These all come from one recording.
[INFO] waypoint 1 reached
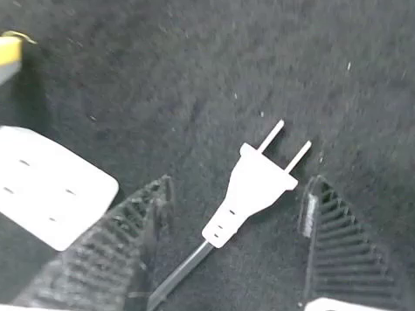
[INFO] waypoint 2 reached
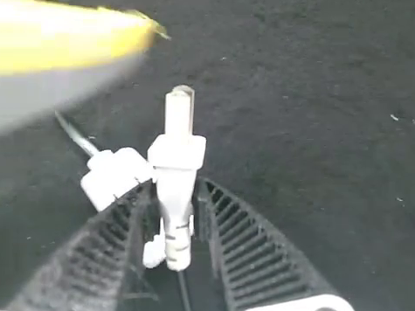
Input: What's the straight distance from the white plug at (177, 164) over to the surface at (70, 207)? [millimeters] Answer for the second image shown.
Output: 98
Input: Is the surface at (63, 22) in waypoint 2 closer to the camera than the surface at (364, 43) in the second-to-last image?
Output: Yes.
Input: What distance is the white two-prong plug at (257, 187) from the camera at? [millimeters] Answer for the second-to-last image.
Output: 156
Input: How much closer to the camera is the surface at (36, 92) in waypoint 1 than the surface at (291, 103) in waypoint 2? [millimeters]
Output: 46
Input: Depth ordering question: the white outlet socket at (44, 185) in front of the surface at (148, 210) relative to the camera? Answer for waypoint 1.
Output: No.
